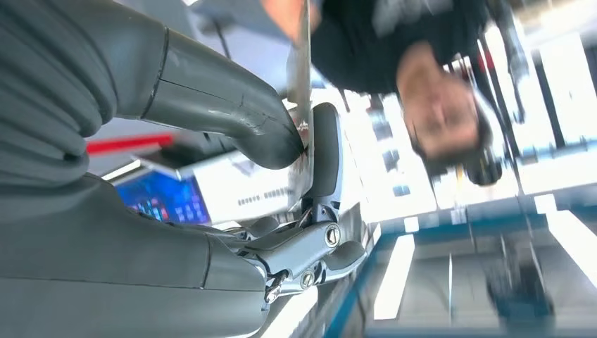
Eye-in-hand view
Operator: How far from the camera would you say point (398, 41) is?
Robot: approx. 79.0 centimetres
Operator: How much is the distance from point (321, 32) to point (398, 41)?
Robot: approx. 20.4 centimetres
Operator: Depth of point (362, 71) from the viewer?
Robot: approx. 81.7 centimetres
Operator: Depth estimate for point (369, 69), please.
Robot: approx. 81.4 centimetres
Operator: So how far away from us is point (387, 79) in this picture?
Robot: approx. 82.4 centimetres
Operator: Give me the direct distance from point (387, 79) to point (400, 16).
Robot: approx. 15.7 centimetres
